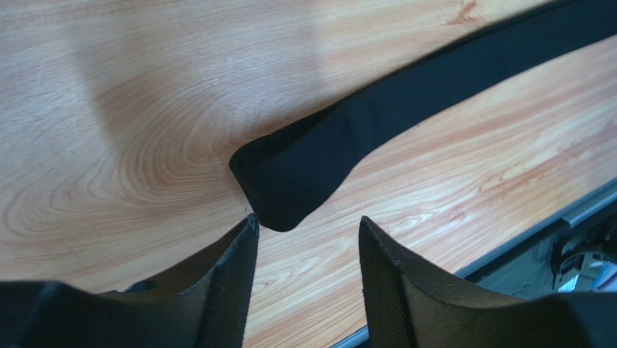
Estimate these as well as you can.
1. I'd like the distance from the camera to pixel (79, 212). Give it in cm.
13.8 centimeters.
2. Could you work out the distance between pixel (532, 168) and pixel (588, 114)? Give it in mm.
78 millimeters.
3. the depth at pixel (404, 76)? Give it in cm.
18.9 centimeters.
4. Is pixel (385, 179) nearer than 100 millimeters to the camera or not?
No.
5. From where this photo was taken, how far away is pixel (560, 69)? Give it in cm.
25.9 centimeters.
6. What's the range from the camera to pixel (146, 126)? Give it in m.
0.139 meters.
